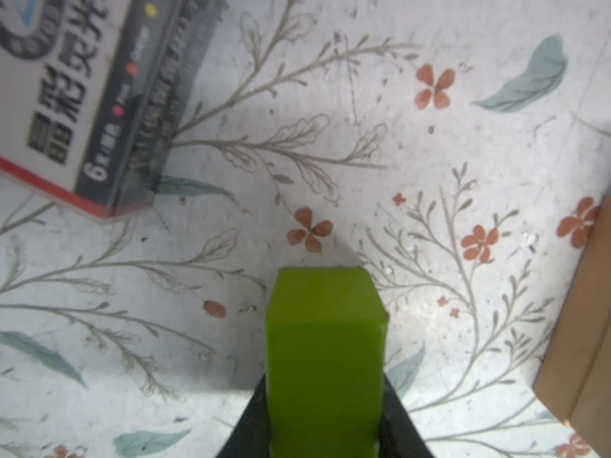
point (89, 16) or point (228, 168) nearer camera: point (89, 16)
the lime-green block near (325, 348) or point (228, 298) nearer camera: the lime-green block near (325, 348)
the highlighter packet near (55, 90) to the lime-green block near (325, 348) straight line: 0.081 meters
point (228, 298) to point (326, 428) straight line: 0.048 meters
the highlighter packet near (55, 90) range from camera: 0.061 meters
